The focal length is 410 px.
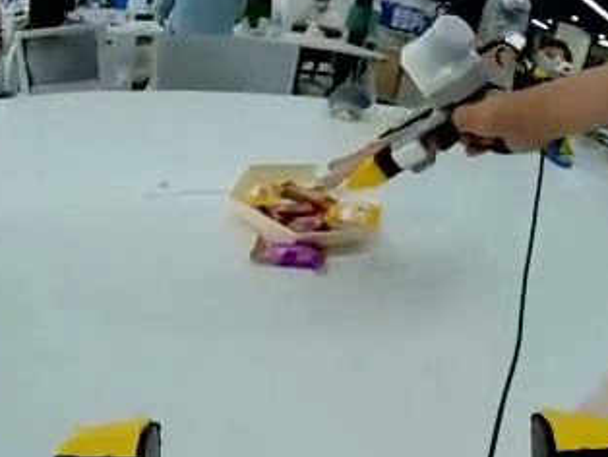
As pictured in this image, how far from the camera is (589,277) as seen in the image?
1.828 feet

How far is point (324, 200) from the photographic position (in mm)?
580

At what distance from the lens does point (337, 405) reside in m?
0.311

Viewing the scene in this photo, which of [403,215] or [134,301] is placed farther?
[403,215]

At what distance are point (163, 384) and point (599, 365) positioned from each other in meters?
0.473

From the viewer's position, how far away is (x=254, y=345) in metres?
0.354

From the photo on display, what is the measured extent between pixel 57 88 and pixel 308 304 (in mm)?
1796

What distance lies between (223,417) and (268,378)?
0.178 ft

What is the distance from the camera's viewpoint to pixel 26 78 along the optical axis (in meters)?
1.456

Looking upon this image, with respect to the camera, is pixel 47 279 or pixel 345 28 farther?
pixel 345 28

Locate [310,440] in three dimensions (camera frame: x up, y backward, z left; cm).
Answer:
(-15.8, -27.8, -0.3)

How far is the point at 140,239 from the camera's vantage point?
1.505 ft

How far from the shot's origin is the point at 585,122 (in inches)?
11.26

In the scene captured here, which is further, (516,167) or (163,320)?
(516,167)

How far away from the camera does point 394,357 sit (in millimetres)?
366

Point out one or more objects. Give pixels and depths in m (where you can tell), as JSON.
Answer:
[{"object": "black cable", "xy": [502, 392]}, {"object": "container", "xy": [256, 179], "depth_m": 0.602}, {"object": "purple packet", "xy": [287, 254], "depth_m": 0.461}]

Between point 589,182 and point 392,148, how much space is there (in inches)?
42.97

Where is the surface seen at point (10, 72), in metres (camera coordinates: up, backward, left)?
(0.747, -1.515, 1.444)
